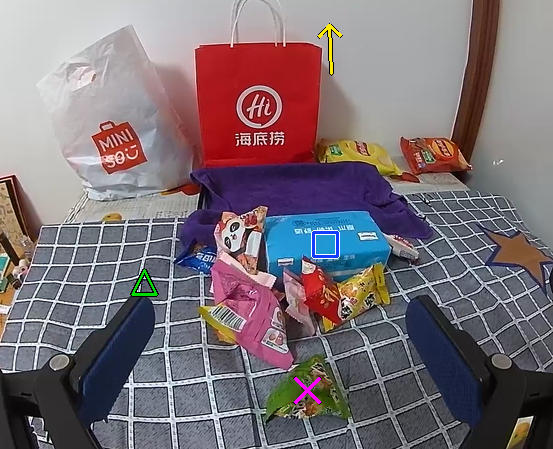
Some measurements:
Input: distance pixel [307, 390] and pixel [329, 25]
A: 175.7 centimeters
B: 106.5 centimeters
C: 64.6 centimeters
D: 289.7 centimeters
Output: C: 64.6 centimeters
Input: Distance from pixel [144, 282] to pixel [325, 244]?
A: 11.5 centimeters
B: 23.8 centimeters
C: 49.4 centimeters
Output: B: 23.8 centimeters
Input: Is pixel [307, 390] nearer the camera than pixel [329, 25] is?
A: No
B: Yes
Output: B: Yes
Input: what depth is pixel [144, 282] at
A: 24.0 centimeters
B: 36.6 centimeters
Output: B: 36.6 centimeters
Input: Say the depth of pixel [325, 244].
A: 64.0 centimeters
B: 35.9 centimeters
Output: B: 35.9 centimeters
